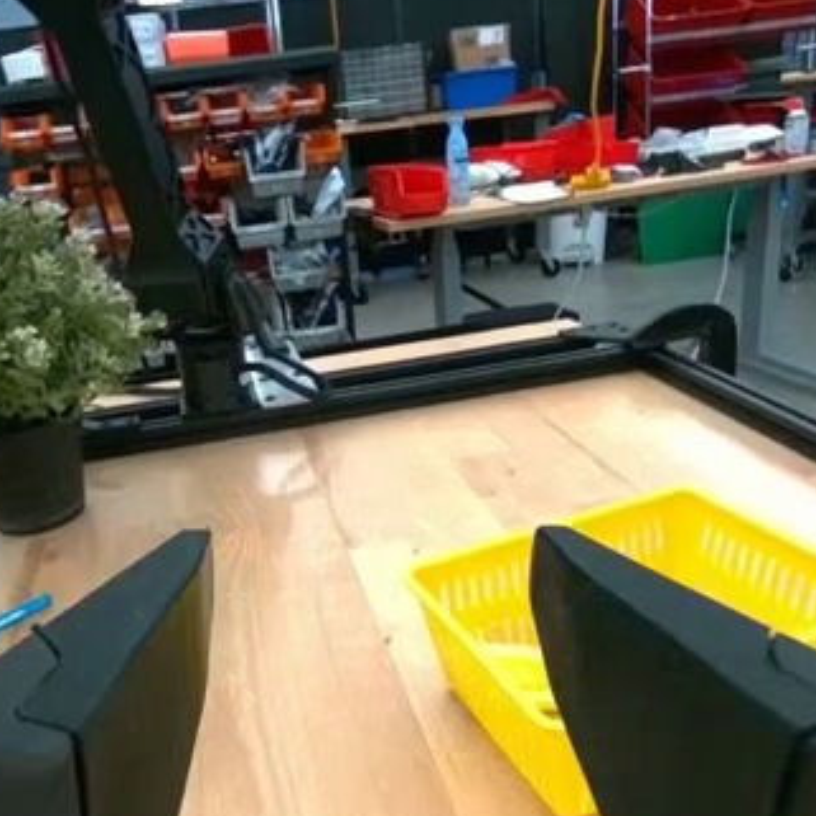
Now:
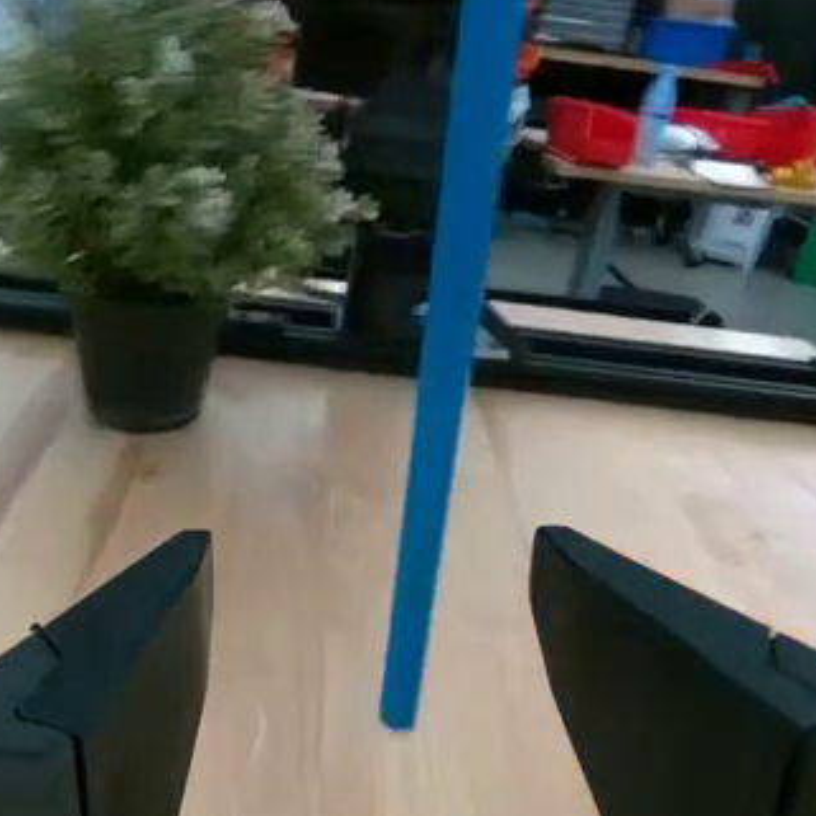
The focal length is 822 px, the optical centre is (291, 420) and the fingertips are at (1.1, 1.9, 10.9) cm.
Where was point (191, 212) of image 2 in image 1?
[21, 359]
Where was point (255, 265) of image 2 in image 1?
[83, 383]
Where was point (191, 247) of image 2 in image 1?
[30, 383]
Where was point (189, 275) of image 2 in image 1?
[34, 402]
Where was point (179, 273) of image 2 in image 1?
[27, 403]
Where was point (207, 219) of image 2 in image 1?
[34, 361]
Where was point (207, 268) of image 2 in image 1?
[44, 394]
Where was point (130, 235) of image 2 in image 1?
out of view
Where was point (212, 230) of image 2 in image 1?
[40, 367]
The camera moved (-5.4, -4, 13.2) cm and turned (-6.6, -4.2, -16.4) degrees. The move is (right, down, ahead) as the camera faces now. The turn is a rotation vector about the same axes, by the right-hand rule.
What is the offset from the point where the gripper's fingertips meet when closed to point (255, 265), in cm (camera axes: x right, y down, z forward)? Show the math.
Same point in image 1: (83, 383)
Lens distortion: small
Without the rotation = (83, 383) rotated by (6.6, 4.2, 16.4) degrees = (175, 241)
Shift in x = 175 - 255 = -80 px
Pixels from centre = 175 - 291 = -116 px
Depth = (focal length × move right - pixels from centre × move ahead) / shift = (822 × (-5.4) - (-116) × 13.2) / (-80) = (-4438.8 - (-1531.2)) / (-80) = -2907.6 / (-80) = 36.3 cm
Right of the camera = (x - centre x) × depth / focal length = (255 - 291) × 36.3 / 822 = -1.6 cm
Down from the camera = (y - centre y) × depth / focal length = (265 - 420) × 36.3 / 822 = -6.8 cm
From the fingertips = (right, down, depth) - fingertips = (-1.6, -6.8, 36.3) - (1.1, 1.9, 10.9) = (-2.7, -8.7, 25.4) cm
Between the fingers? no
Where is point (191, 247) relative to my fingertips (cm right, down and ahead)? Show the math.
Same point in image 1: (30, 383)
Lens distortion: small
Without the rotation = (30, 383) rotated by (6.6, 4.2, 16.4) degrees = (125, 226)
Shift in x = 125 - 191 = -66 px
Pixels from centre = 125 - 291 = -166 px
Depth = (focal length × move right - pixels from centre × move ahead) / shift = (822 × (-5.4) - (-166) × 13.2) / (-66) = (-4438.8 - (-2191.2)) / (-66) = -2247.6 / (-66) = 34.1 cm
Right of the camera = (x - centre x) × depth / focal length = (191 - 291) × 34.1 / 822 = -4.1 cm
Down from the camera = (y - centre y) × depth / focal length = (247 - 420) × 34.1 / 822 = -7.2 cm
From the fingertips = (right, down, depth) - fingertips = (-4.1, -7.2, 34.1) - (1.1, 1.9, 10.9) = (-5.2, -9.1, 23.2) cm
Between the fingers? no
